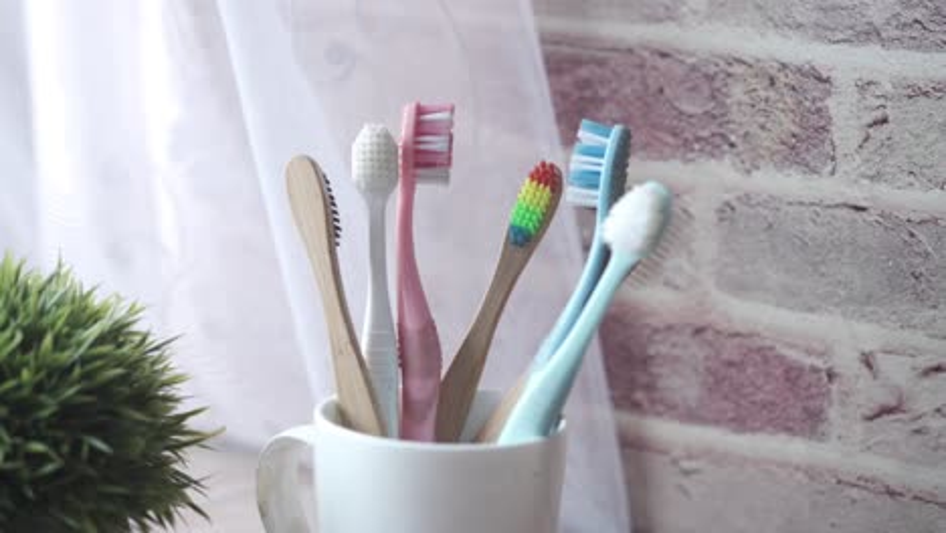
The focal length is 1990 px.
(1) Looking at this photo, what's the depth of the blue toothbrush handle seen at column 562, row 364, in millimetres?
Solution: 642 mm
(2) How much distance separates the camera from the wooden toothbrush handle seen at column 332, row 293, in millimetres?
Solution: 674 mm
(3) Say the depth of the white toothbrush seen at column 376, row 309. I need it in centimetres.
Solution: 68.3 cm
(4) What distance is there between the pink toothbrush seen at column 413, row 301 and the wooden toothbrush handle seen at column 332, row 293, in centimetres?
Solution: 3.2 cm
